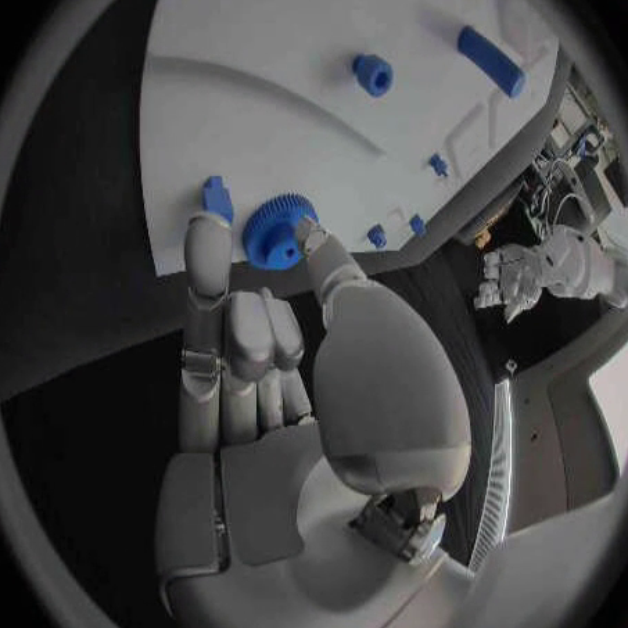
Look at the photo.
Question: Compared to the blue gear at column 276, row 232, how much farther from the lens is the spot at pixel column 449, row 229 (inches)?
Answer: 13.2

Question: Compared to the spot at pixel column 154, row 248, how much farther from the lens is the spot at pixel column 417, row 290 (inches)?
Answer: 46.2

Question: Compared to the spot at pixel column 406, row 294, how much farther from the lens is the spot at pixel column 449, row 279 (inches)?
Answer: 32.4

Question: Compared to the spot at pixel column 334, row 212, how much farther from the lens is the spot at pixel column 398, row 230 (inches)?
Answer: 4.2

